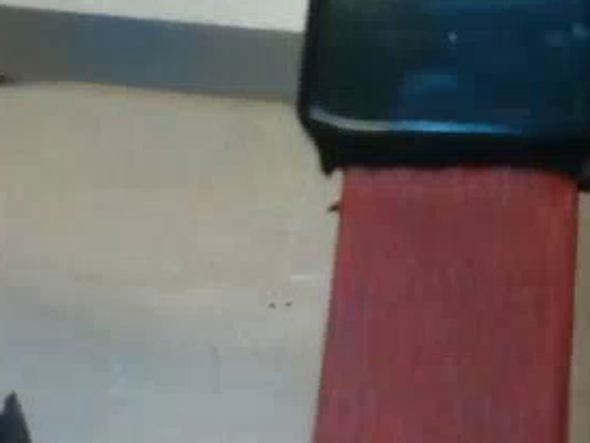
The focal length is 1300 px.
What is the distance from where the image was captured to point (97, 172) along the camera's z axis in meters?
0.283

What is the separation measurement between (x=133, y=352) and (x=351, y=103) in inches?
6.99

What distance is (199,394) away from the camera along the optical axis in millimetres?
268

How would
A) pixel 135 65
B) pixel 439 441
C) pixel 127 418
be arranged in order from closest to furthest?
1. pixel 439 441
2. pixel 135 65
3. pixel 127 418

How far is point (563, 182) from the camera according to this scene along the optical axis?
0.335 feet

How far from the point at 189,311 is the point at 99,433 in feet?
0.101

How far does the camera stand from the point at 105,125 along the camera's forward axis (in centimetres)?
28.5

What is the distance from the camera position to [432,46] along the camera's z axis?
103mm

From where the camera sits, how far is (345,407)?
102 millimetres

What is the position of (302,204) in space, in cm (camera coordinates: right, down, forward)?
(0.2, -0.4, 27.0)

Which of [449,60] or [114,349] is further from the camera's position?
[114,349]

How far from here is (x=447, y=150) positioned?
102 millimetres

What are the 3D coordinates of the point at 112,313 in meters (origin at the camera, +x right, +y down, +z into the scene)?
(-0.038, 0.019, 0.276)

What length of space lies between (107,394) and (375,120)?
181 millimetres

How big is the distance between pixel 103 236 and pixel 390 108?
0.604 ft

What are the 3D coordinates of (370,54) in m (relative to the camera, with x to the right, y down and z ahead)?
(0.006, -0.013, 0.104)

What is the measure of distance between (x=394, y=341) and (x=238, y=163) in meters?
0.176

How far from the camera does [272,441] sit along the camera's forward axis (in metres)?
0.262

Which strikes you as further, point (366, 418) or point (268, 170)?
point (268, 170)

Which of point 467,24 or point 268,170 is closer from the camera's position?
point 467,24

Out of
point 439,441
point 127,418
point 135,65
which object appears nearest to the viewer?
point 439,441

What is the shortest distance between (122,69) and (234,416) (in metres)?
0.073

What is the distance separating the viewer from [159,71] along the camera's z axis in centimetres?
24.8
